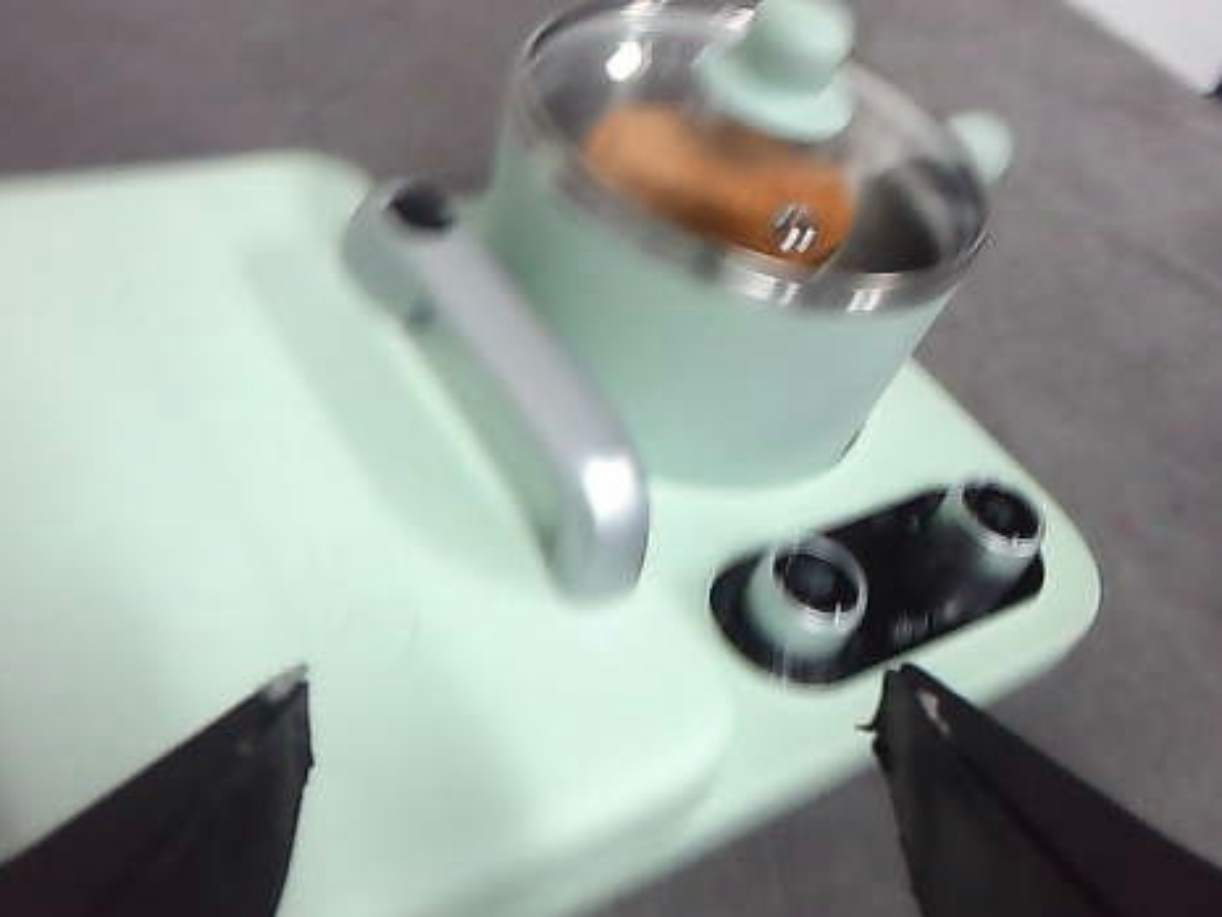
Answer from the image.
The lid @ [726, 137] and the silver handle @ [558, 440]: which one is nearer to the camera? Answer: the silver handle
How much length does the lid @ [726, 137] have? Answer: roughly 15.5 centimetres
